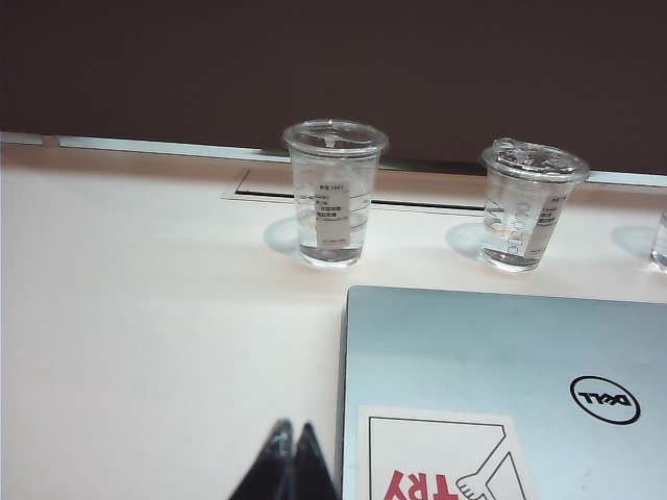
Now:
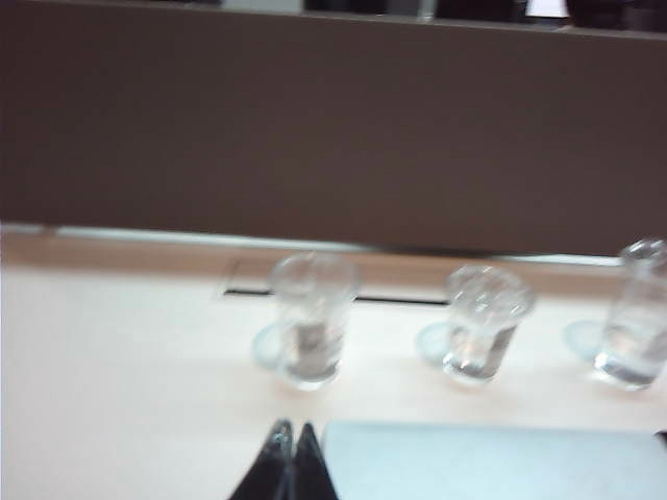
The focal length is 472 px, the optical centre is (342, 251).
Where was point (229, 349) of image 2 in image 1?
[240, 236]
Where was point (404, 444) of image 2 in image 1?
[441, 308]
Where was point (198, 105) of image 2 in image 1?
out of view
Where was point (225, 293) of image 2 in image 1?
[236, 193]
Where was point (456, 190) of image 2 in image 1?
[490, 89]
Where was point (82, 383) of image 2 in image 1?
[77, 257]
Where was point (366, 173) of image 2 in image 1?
[391, 68]
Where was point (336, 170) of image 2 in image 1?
[358, 64]
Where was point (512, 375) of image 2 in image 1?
[557, 265]
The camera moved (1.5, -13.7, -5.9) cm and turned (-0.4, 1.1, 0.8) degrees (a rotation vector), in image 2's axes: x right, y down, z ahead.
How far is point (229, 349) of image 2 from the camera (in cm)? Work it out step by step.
Match in image 1: (240, 236)
Lens distortion: small
Without the rotation = (240, 236) rotated by (0.4, -1.1, -0.8) degrees = (230, 234)
Parallax in y = 234 - 349 = -115 px
Pixels from centre = 234 - 251 = -17 px
Depth = (focal length × move down - pixels from centre × move ahead) / parallax = (472 × (-13.7) - (-17) × (-5.9)) / (-115) = (-6466.4 - 100.3) / (-115) = -6566.7 / (-115) = 57.1 cm
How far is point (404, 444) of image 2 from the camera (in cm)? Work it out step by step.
Match in image 1: (441, 308)
Lens distortion: small
Without the rotation = (441, 308) rotated by (0.4, -1.1, -0.8) degrees = (432, 303)
Parallax in y = 303 - 444 = -141 px
Pixels from centre = 303 - 251 = 52 px
Depth = (focal length × move down - pixels from centre × move ahead) / parallax = (472 × (-13.7) - 52 × (-5.9)) / (-141) = (-6466.4 - (-306.8)) / (-141) = -6159.6 / (-141) = 43.7 cm
